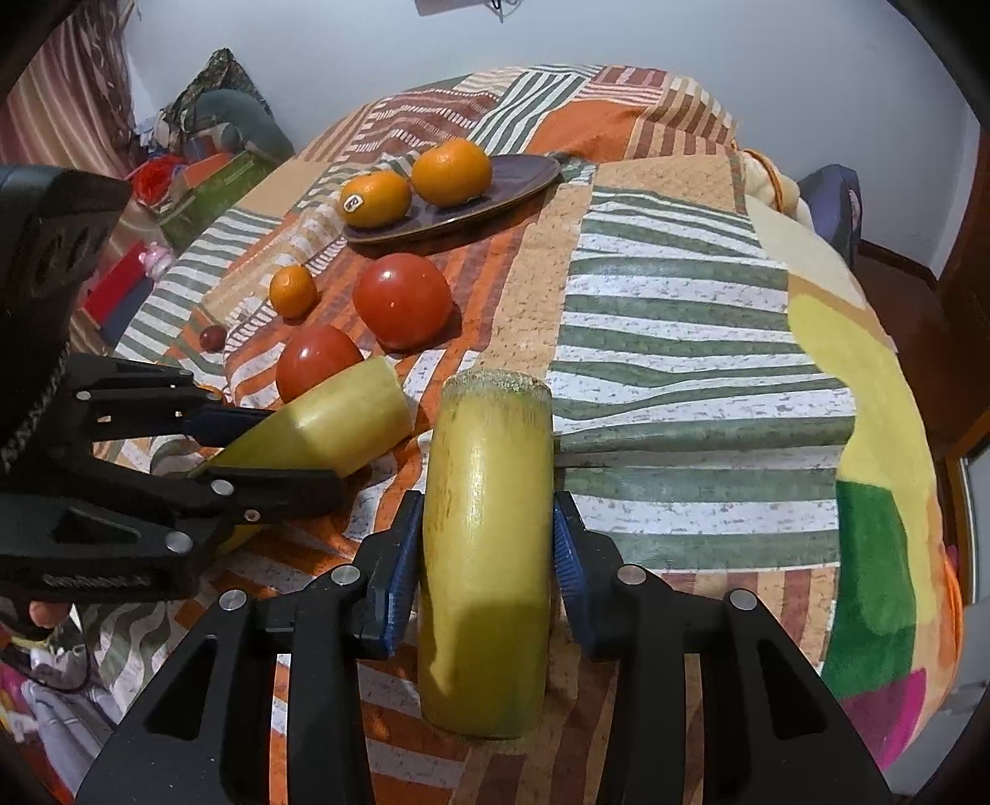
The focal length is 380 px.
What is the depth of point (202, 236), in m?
0.37
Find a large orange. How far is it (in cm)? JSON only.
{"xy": [451, 171], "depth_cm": 25.2}
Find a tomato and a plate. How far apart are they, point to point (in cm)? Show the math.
Tomato: pixel (403, 300), depth ≈ 16.9 cm
Plate: pixel (520, 177), depth ≈ 28.8 cm
Difference in the image plane ≈ 16.7 cm
Depth difference = 28.8 - 16.9 = 11.9 cm
Distance = √(difference in the image plane² + depth difference²) = √(16.7² + 11.9²) = 20.5 cm
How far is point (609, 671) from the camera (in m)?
0.10
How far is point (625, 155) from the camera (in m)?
0.29
